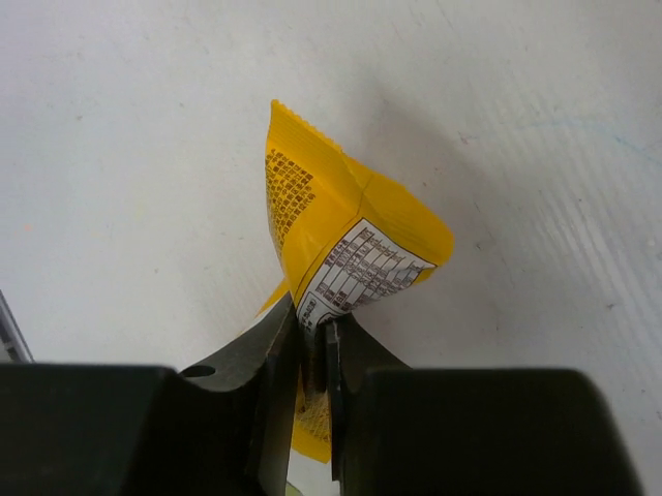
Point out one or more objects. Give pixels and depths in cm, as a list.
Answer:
- yellow snack packet (341, 228): 10.8 cm

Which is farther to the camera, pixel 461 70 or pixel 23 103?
pixel 23 103

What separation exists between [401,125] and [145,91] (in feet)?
0.428

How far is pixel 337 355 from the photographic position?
0.088 meters

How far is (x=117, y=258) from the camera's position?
22.2 cm

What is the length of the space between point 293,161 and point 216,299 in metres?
0.108

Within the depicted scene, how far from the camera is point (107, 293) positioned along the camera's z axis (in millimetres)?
229

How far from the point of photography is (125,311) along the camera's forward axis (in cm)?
22.6

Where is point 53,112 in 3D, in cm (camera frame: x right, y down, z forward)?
(-15.6, -8.0, 22.5)

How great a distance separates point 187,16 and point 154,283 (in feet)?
0.431

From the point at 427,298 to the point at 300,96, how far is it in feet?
0.319

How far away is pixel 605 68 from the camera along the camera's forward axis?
12.7 centimetres

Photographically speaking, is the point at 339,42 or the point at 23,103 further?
the point at 23,103

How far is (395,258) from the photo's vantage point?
10.6 cm

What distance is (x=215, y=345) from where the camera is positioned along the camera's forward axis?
0.204 m

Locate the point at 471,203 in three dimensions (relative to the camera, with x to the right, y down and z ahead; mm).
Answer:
(51, -19, 148)

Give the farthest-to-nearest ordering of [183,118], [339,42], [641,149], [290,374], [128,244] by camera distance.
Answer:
[128,244], [183,118], [339,42], [641,149], [290,374]

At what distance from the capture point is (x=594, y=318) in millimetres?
138
